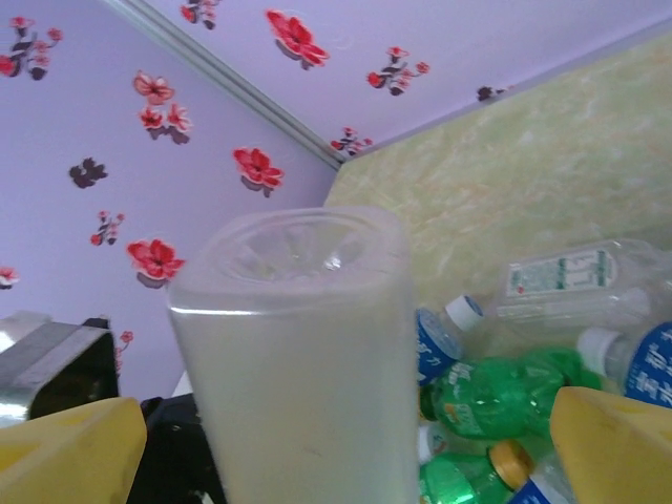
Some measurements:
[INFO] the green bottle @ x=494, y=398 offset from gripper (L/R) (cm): right: 11
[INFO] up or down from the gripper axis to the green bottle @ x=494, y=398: down
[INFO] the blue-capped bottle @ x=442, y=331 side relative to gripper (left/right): right
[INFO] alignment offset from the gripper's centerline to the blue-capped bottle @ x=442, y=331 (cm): right: 9; down: 15
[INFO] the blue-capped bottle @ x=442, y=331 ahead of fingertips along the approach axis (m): 0.24
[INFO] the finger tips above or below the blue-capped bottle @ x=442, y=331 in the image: below
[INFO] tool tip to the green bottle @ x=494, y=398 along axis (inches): 6
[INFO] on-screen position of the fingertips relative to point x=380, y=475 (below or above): above
